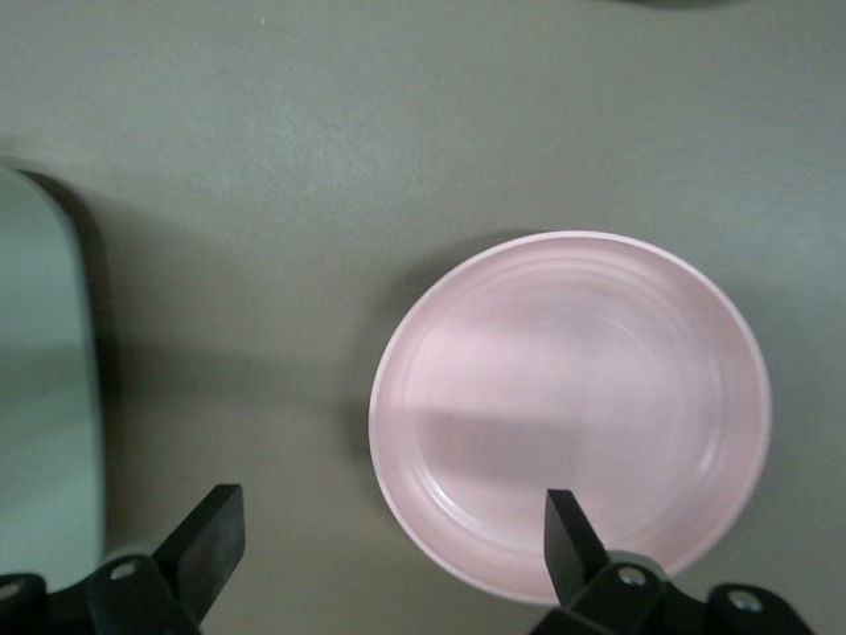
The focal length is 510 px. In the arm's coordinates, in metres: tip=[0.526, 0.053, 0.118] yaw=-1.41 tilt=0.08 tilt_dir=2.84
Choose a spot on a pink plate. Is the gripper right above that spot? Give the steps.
Pink plate: pixel (574, 360)
Spot straight below the gripper: (415, 404)
Offset right in the picture ≈ 0.086 m
Offset up in the picture ≈ 0.024 m
Picture right, in the arm's axes = (cos(yaw), sin(yaw)) = (cos(-1.41), sin(-1.41)) = (0.160, -0.987)
Picture up, in the arm's axes = (-sin(yaw), cos(yaw)) = (0.987, 0.160)
Move = offset right × picture right + offset up × picture up = 0.086 × (0.160, -0.987) + 0.024 × (0.987, 0.160) = (0.037, -0.081) m
Target = tip + move = (0.526, 0.053) + (0.037, -0.081) = (0.563, -0.028) m
Distance to move = √(0.037² + (-0.081)²) = 0.089 m
Lined up (within 0.02 m)? 0.089 ≥ 0.02, so no
